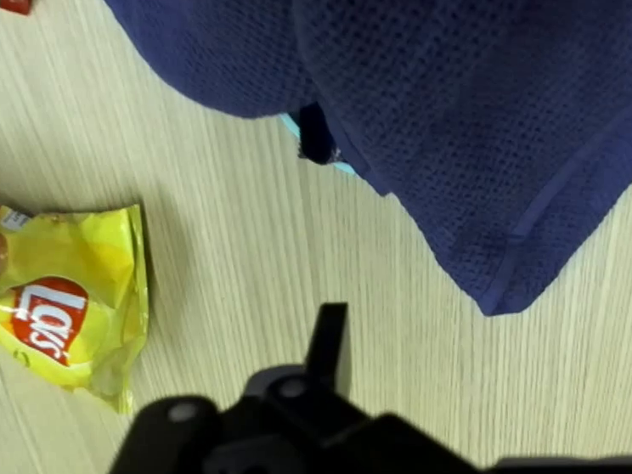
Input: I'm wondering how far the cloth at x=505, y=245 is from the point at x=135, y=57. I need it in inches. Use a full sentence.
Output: The vector from the point at x=135, y=57 to the cloth at x=505, y=245 has a length of 7.7 inches.
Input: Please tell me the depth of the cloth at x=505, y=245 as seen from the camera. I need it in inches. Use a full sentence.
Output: From the lens, the cloth at x=505, y=245 is about 10.4 inches away.
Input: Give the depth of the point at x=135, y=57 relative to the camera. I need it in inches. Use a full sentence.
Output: Measured from the camera, the point at x=135, y=57 is 12.4 inches away.
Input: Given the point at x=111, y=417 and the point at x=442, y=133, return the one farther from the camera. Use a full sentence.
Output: Between the point at x=111, y=417 and the point at x=442, y=133, the greater distance from the camera belongs to the point at x=111, y=417.
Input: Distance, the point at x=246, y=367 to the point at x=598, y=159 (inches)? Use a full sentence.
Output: The distance of the point at x=246, y=367 from the point at x=598, y=159 is about 9.7 inches.
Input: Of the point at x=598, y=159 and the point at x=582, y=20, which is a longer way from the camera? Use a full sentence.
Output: Of the point at x=598, y=159 and the point at x=582, y=20, the more remote from the camera is the point at x=598, y=159.
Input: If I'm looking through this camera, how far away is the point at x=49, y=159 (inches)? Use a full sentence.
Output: From the lens, the point at x=49, y=159 is about 14.0 inches away.
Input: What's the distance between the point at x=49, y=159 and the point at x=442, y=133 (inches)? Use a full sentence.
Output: The vector from the point at x=49, y=159 to the point at x=442, y=133 has a length of 9.1 inches.
